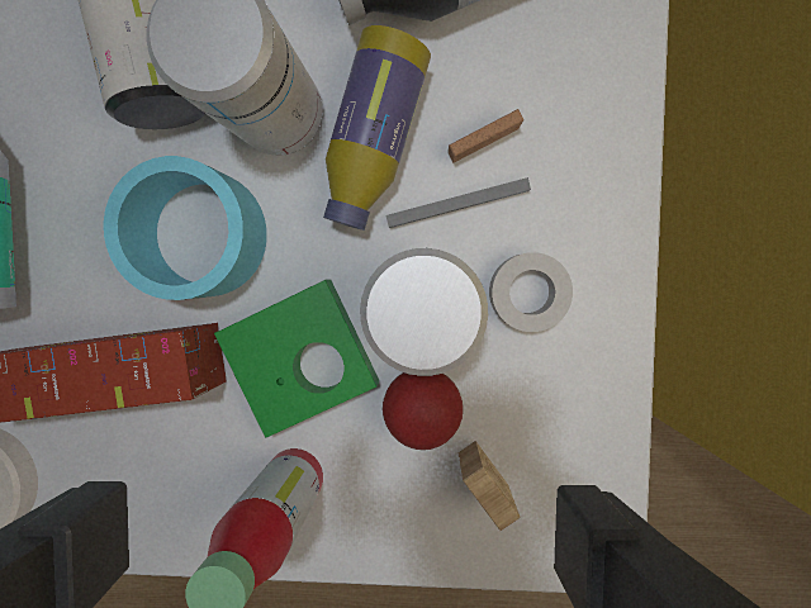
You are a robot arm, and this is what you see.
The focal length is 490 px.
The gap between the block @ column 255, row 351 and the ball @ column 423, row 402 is 0.008 meters.
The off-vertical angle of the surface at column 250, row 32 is 90 deg.
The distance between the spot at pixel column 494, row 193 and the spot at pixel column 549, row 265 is 0.065 meters.
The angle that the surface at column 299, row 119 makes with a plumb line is 0 deg.
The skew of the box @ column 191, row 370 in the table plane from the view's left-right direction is 7 deg.
